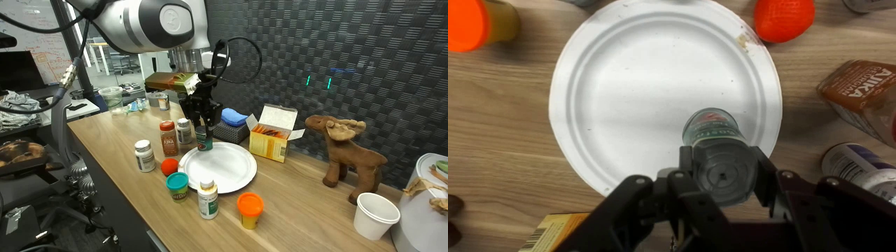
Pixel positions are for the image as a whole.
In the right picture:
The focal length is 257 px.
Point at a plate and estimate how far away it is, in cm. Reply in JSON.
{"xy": [644, 84], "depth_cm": 25.2}
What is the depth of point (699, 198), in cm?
10.0
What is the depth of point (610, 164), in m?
0.28
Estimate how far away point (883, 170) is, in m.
0.21
